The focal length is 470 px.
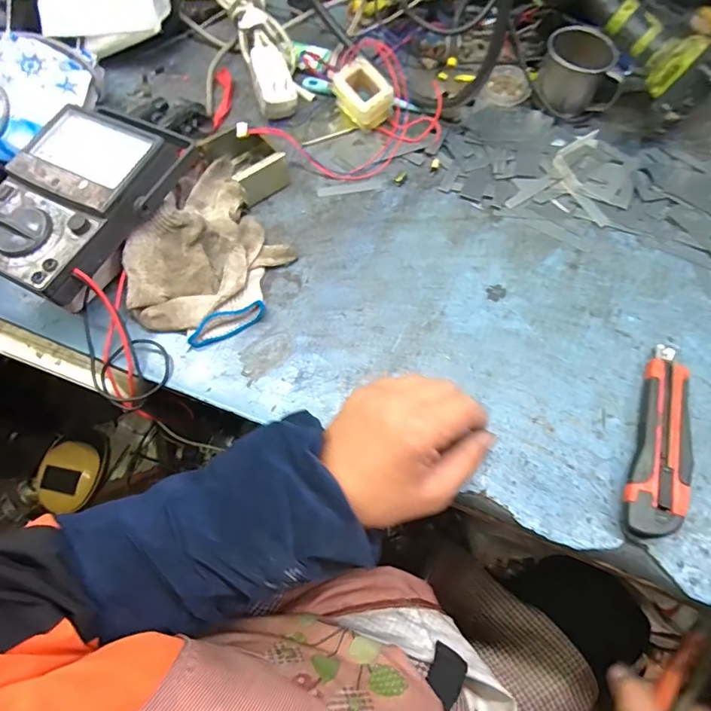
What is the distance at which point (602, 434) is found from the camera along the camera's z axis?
1.215 ft

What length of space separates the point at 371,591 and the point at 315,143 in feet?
1.546

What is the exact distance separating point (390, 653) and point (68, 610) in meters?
0.226

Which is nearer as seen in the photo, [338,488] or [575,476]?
[338,488]

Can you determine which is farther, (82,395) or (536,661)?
(82,395)

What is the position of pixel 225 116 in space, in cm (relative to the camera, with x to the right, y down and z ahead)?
(-14.8, -27.2, 52.9)

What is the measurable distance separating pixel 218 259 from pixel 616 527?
1.287 ft

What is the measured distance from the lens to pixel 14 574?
0.890 ft

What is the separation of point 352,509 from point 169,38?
62.3 centimetres

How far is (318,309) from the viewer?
0.428 meters

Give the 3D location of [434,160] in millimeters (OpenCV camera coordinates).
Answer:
(84, -207, 492)

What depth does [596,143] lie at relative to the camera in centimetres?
47.9

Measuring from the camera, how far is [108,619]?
300 mm

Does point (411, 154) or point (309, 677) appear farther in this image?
point (411, 154)

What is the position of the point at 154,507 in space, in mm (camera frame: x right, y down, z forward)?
(-141, 107, 328)

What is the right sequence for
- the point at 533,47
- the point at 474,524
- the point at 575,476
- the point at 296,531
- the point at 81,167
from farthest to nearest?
1. the point at 474,524
2. the point at 533,47
3. the point at 81,167
4. the point at 575,476
5. the point at 296,531

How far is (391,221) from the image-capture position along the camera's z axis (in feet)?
1.532

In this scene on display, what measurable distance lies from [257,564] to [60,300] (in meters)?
0.264

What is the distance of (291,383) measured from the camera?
0.397m

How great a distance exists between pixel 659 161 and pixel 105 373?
1.918 ft

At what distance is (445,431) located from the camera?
30.4cm

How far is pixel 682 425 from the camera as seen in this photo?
35.7cm

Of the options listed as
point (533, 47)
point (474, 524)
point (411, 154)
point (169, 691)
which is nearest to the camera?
point (169, 691)
